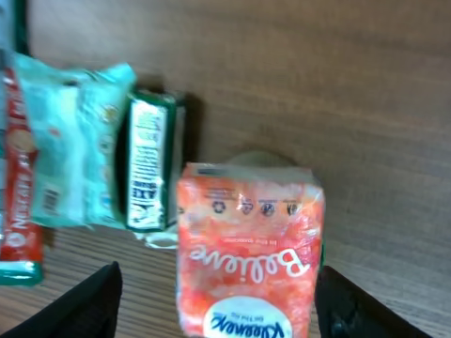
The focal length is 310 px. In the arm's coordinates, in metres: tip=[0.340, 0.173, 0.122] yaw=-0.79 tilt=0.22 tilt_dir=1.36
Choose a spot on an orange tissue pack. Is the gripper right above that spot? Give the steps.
Orange tissue pack: at (248, 238)
Where the gripper would land: (224, 247)
Gap right in the image: about 0.008 m
Gap up in the image: about 0.004 m
Image right, in the arm's axes = (cos(yaw), sin(yaw)) = (cos(-0.79), sin(-0.79)) = (0.704, -0.710)
Image up, in the arm's axes = (-sin(yaw), cos(yaw)) = (0.710, 0.704)
Move = gap right * image right + gap up * image up = 0.008 * (0.704, -0.710) + 0.004 * (0.710, 0.704) = (0.008, -0.003) m
Target = tip + move = (0.340, 0.173) + (0.008, -0.003) = (0.348, 0.170) m
Distance to move = sqrt(0.008^2 + (-0.003)^2) = 0.009 m
Lined up (within 0.02 m)? 0.009 < 0.02, so yes
